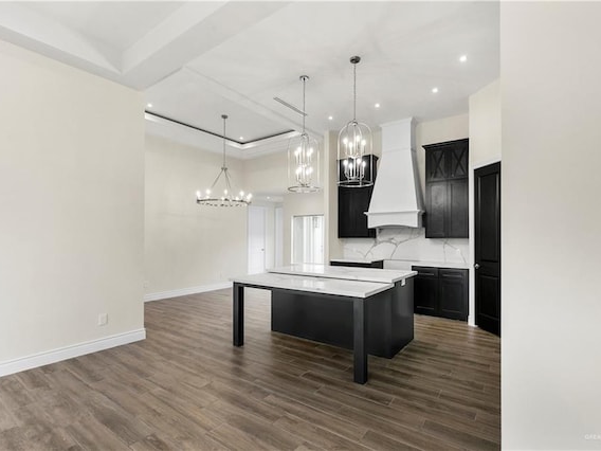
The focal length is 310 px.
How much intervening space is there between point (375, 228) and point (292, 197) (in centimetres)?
332

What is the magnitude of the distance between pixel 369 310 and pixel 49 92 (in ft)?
13.3

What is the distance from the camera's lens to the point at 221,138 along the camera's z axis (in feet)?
22.6

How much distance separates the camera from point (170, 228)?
676cm

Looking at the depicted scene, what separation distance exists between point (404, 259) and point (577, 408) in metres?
4.53

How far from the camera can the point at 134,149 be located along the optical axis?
3.99 meters

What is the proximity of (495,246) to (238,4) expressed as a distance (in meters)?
4.07

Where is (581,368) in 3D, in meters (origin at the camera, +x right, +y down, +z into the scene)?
(1.18, 0.60, 1.27)

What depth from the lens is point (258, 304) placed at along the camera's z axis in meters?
5.96

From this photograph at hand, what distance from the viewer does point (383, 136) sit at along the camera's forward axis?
19.1ft

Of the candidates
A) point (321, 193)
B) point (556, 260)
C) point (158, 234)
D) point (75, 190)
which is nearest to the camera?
point (556, 260)

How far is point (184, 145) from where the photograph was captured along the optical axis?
23.0 feet

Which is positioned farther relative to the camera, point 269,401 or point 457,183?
point 457,183

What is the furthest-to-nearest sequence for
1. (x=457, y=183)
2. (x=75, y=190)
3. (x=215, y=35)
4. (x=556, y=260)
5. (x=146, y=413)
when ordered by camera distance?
(x=457, y=183) → (x=75, y=190) → (x=215, y=35) → (x=146, y=413) → (x=556, y=260)

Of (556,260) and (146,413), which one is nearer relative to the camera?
(556,260)

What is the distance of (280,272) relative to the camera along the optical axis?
4.08m

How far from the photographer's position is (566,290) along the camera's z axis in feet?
4.27

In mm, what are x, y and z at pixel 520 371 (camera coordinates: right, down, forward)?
(1020, 675, 1412)

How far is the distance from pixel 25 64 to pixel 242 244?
5722 mm

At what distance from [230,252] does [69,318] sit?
15.3 ft

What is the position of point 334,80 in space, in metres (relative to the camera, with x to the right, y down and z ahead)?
(0.47, -1.96, 4.18)

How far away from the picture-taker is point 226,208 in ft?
25.9
